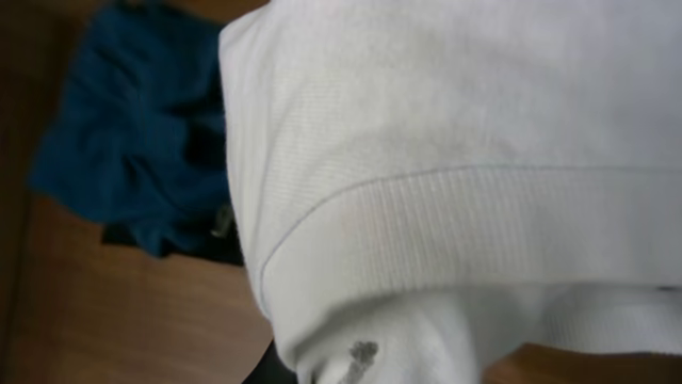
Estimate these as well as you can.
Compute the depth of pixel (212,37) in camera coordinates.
Estimated at 32 centimetres.
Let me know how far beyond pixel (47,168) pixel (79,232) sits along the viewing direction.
It's 15 centimetres farther away.
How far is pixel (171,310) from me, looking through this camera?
I'd estimate 42 centimetres.
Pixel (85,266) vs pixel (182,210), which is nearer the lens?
Pixel (182,210) is closer.
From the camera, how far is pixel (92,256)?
Somewhere near 48 centimetres.
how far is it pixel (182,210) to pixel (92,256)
About 31 centimetres, straight-line.
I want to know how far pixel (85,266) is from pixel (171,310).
About 17 centimetres apart.
